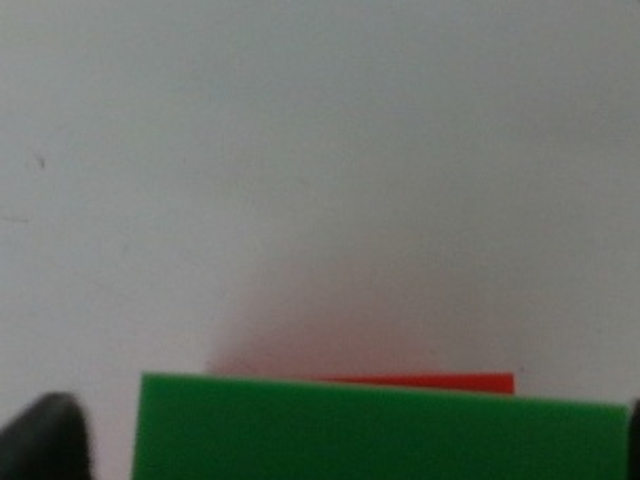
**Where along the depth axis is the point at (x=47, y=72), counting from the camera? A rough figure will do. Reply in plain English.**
The distance from the camera to the point at (x=47, y=72) is 8 inches.

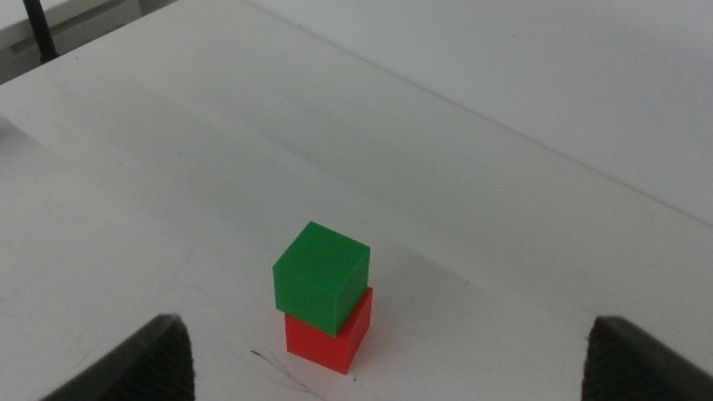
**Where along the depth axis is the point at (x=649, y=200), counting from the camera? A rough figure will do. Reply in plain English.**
The distance from the camera to the point at (x=649, y=200) is 25 inches.

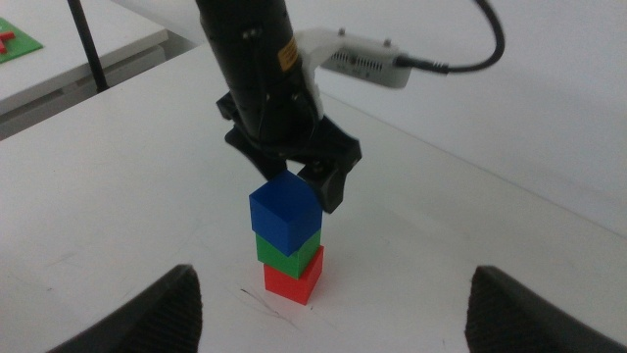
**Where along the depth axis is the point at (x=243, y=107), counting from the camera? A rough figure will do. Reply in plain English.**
The distance from the camera to the point at (x=243, y=107) is 12 inches.

